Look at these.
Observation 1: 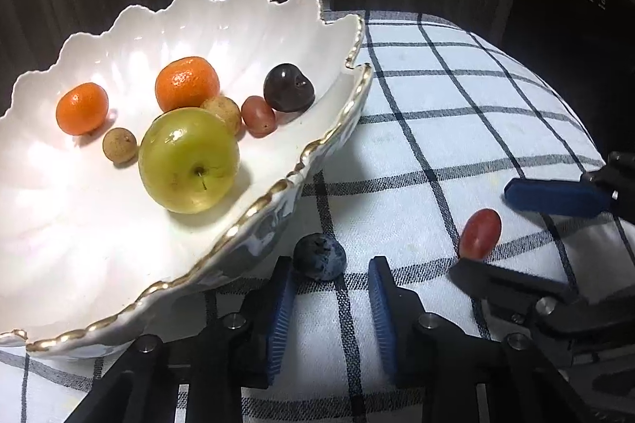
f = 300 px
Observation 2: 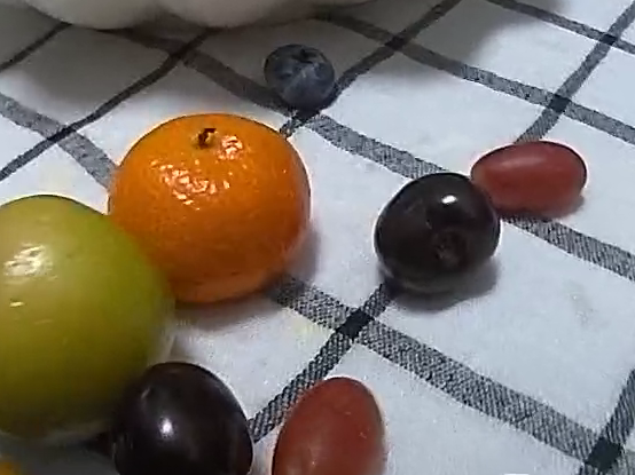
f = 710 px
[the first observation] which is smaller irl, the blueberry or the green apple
the blueberry
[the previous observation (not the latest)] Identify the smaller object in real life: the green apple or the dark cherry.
the dark cherry
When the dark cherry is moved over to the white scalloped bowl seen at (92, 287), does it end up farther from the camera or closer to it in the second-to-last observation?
closer
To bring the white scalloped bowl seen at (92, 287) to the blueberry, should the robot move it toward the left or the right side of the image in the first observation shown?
right
